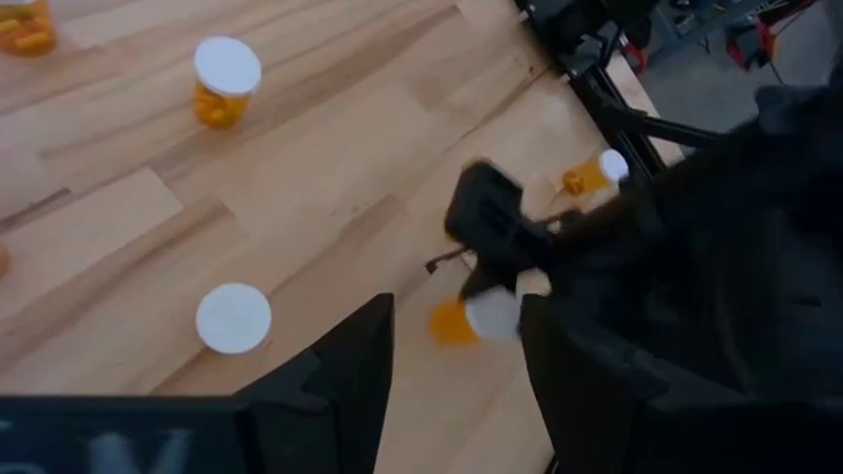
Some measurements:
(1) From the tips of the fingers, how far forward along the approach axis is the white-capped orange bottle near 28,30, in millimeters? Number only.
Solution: 229
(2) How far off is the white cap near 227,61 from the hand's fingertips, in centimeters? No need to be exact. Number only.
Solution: 29
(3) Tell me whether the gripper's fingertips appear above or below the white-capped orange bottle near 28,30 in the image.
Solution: below
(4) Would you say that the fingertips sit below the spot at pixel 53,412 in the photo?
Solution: no
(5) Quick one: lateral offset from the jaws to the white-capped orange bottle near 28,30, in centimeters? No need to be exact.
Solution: 29 to the left
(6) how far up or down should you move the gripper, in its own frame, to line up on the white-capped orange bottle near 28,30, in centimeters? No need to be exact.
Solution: 9 up
